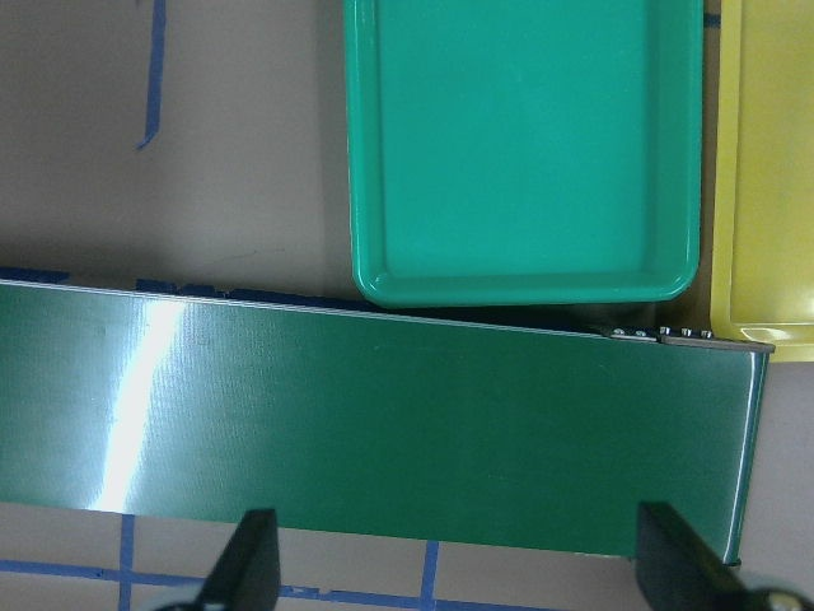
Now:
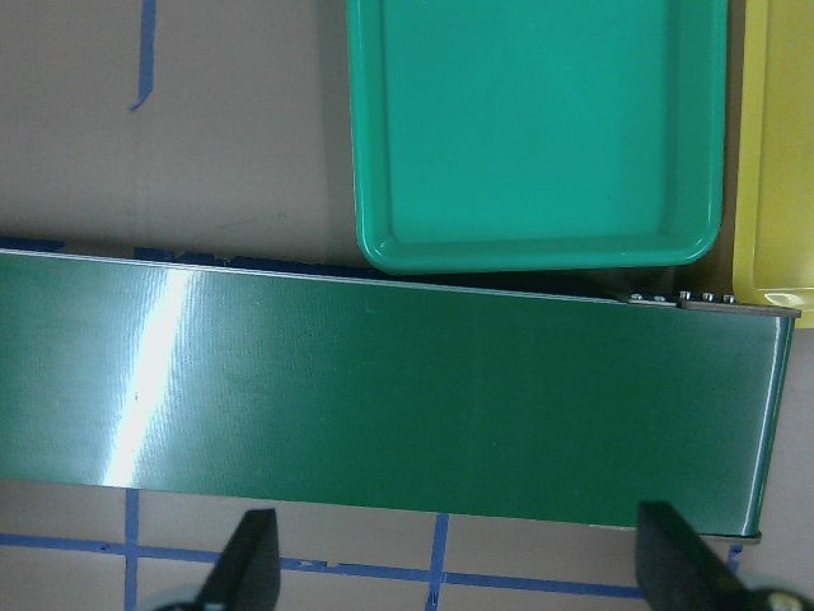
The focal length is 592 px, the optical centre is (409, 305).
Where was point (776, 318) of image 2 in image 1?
[751, 353]
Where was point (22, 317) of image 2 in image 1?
[28, 346]
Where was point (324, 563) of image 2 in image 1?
[316, 590]
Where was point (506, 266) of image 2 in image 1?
[495, 300]
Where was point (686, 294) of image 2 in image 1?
[665, 329]
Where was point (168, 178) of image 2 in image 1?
[172, 214]
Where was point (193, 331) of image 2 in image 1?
[193, 361]
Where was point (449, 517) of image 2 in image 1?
[439, 545]
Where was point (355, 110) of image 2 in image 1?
[352, 151]
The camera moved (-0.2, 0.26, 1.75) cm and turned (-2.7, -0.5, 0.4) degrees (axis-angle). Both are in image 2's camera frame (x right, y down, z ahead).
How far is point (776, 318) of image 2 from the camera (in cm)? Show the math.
Same point in image 1: (751, 353)
Lens distortion: small
Corrected for the turn = (751, 353) rotated by (2.7, 0.5, -0.4) degrees = (757, 323)
Parallax in x = 757 - 776 = -19 px
Pixels from centre = 757 - 409 = 348 px
Depth = (focal length * move right - pixels from centre * move ahead) / parallax = (592 * (-0.2) - 348 * 1.75) / (-19) = (-118.4 - 609) / (-19) = -727.4 / (-19) = 38.3 cm
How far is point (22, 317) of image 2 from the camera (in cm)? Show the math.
Same point in image 1: (28, 346)
Lens distortion: small
Corrected for the turn = (28, 346) rotated by (2.7, 0.5, -0.4) degrees = (36, 321)
Parallax in x = 36 - 22 = 14 px
Pixels from centre = 36 - 409 = -373 px
Depth = (focal length * move right - pixels from centre * move ahead) / parallax = (592 * (-0.2) - (-373) * 1.75) / 14 = (-118.4 - (-652.75)) / 14 = 534.35 / 14 = 38.2 cm
